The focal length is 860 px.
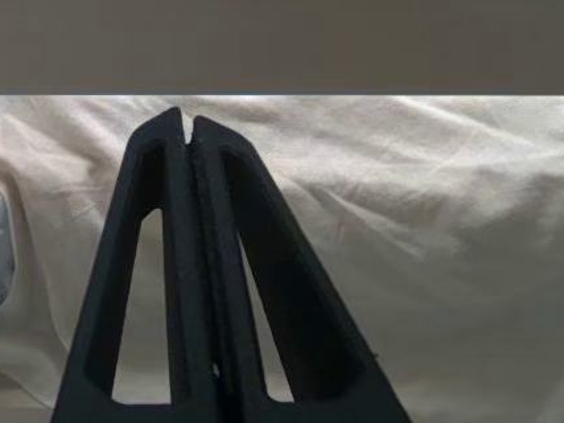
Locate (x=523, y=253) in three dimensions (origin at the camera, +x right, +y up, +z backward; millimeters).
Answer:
(212, -36, -834)

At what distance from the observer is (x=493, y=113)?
33.45 inches

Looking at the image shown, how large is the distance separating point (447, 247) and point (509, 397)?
168mm

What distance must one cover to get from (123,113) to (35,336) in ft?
0.761

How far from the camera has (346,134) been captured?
830mm

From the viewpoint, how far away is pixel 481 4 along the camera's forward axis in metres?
0.499

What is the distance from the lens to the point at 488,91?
554mm

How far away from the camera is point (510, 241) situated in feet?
2.715

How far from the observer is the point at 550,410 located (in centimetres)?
88.1

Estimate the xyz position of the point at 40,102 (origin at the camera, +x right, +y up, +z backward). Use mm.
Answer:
(-229, 104, -787)

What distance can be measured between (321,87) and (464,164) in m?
0.324

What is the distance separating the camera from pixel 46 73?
0.499 meters

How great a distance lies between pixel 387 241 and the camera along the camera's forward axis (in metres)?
0.817

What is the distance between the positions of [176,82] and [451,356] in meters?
0.473

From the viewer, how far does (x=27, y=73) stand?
49.8cm

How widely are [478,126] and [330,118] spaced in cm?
13.5

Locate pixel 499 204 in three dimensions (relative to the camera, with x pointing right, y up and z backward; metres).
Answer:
(0.189, 0.008, -0.819)
